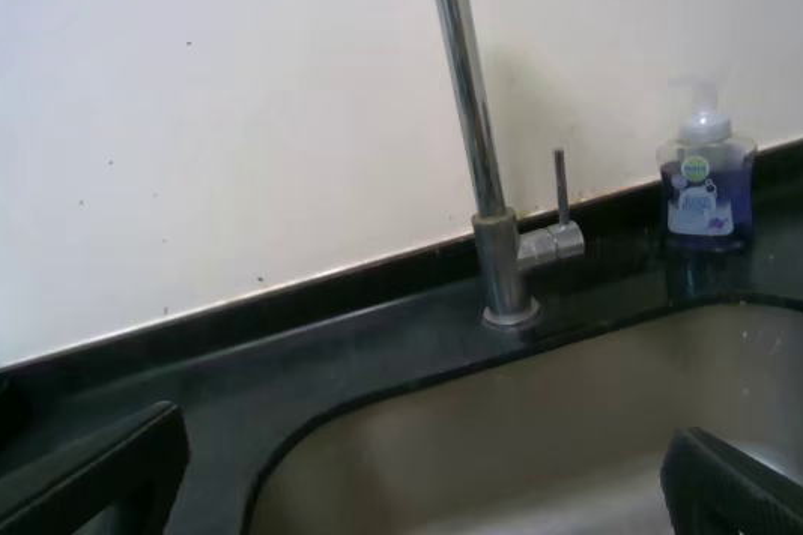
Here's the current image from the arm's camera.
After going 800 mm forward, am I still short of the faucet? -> No
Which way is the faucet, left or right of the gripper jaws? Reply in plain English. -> To reach the faucet, the hand has to go right.
